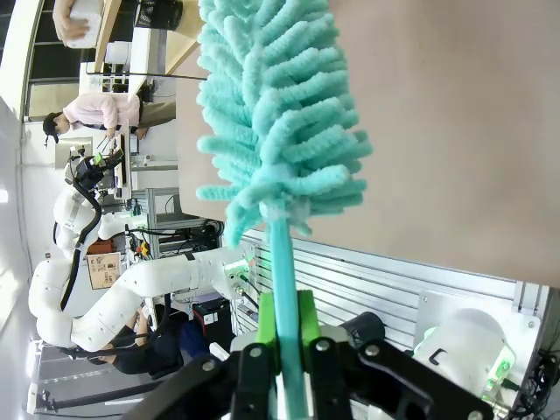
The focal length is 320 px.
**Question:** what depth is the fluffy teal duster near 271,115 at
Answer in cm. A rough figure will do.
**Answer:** 13cm.

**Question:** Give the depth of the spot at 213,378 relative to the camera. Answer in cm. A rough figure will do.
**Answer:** 10cm.

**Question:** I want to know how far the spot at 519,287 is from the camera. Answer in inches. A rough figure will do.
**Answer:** 15in.

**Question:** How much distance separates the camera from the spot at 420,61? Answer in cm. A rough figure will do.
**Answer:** 35cm.

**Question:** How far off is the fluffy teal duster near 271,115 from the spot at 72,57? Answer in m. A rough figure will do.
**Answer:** 6.78m.

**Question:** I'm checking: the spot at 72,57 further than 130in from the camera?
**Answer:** Yes.

